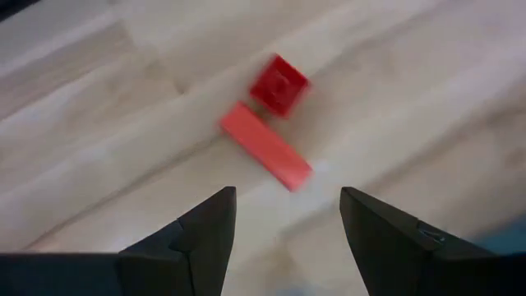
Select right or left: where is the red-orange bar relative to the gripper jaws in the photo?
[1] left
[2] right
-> [1] left
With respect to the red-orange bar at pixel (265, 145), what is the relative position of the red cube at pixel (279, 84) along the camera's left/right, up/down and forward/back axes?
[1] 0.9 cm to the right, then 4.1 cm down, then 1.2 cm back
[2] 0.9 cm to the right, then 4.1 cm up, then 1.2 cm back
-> [2] 0.9 cm to the right, then 4.1 cm up, then 1.2 cm back
